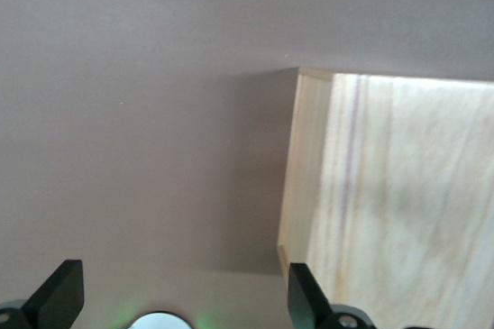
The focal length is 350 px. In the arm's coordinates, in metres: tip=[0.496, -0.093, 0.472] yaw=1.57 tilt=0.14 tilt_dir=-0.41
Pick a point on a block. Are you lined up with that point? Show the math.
Block: at (388, 205)
Spot straight below the gripper: (217, 126)
Error right in the picture ≈ 0.218 m
Error up in the picture ≈ -0.070 m
Picture right, in the arm's axes = (cos(yaw), sin(yaw)) = (cos(1.57), sin(1.57)) = (0.001, 1.000)
Picture up, in the arm's axes = (-sin(yaw), cos(yaw)) = (-1.000, 0.001)
Move = error right × picture right + error up × picture up = 0.218 × (0.001, 1.000) + (-0.070) × (-1.000, 0.001) = (0.070, 0.218) m
Goal = tip + move = (0.496, -0.093) + (0.070, 0.218) = (0.566, 0.125) m
Distance to move = √(0.070² + 0.218²) = 0.229 m
Lined up (within 0.02 m)? 0.229 ≥ 0.02, so no
